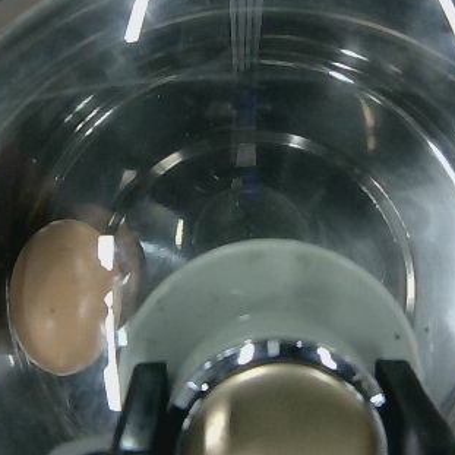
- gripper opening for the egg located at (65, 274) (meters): 0.041
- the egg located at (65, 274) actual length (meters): 0.058
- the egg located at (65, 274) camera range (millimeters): 253
